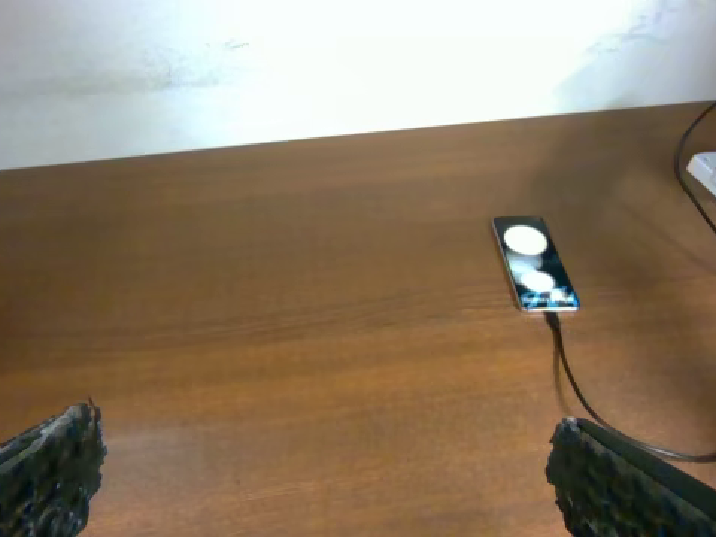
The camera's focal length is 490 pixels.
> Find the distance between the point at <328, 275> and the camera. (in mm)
622 mm or so.
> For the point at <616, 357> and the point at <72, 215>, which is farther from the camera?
I think the point at <72, 215>.
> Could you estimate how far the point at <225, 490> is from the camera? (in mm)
About 437 mm from the camera.
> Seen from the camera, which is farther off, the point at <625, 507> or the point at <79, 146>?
It would be the point at <79, 146>.
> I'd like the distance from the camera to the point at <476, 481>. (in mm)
The point at <476, 481> sits about 447 mm away.
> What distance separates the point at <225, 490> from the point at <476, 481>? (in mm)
I get 230 mm.
